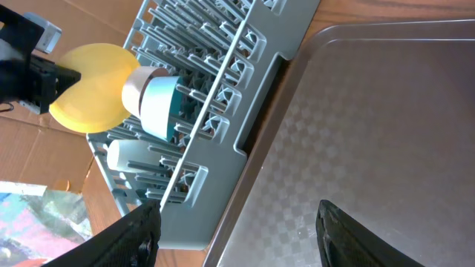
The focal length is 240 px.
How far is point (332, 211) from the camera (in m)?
0.09
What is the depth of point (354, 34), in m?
0.29
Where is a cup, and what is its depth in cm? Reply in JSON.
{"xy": [162, 99], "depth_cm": 37.9}
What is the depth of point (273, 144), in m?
0.33
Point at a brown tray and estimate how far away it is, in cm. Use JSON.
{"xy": [372, 147], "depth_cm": 24.4}
